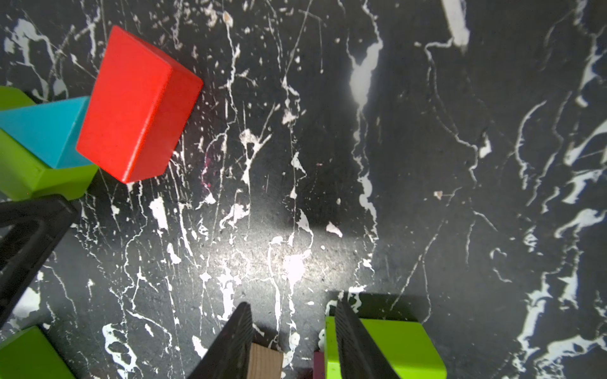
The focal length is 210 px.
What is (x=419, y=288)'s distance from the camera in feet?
0.430

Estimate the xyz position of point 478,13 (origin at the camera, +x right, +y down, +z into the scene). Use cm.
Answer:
(8.4, -7.7, 9.8)

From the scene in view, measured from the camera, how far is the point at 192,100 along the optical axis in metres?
0.114

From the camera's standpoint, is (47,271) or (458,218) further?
(47,271)

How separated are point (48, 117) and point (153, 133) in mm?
48

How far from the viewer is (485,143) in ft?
0.359

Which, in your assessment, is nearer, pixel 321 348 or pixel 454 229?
pixel 454 229

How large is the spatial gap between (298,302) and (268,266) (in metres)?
0.031

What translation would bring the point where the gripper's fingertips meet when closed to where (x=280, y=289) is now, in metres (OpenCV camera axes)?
(-0.015, 0.009, 0.047)

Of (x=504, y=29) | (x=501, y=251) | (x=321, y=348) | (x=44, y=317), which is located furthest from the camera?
(x=44, y=317)

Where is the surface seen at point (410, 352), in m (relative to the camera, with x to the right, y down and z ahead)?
(0.063, 0.082, 0.116)

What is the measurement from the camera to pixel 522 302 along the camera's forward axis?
0.126 m

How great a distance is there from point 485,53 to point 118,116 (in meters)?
0.173

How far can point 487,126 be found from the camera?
4.25 inches

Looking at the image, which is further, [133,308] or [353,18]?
[133,308]

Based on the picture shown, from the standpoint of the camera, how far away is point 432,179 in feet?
0.381

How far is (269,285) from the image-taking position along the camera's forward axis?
0.142 m

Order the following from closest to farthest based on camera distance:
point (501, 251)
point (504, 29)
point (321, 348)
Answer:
1. point (504, 29)
2. point (501, 251)
3. point (321, 348)

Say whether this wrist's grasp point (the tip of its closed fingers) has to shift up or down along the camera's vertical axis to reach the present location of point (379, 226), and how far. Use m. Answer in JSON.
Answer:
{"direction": "up", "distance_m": 0.032}

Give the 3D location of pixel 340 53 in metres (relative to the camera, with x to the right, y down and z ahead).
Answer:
(0.023, -0.065, 0.107)

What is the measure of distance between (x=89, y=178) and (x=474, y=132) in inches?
8.83

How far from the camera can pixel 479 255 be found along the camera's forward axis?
12.3 centimetres

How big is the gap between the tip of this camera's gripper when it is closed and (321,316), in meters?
0.057

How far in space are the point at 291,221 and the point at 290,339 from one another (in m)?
0.082

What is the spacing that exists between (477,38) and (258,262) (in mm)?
160

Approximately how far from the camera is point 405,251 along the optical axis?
0.127 m

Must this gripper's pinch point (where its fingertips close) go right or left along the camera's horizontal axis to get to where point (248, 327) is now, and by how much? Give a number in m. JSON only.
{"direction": "left", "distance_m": 0.022}
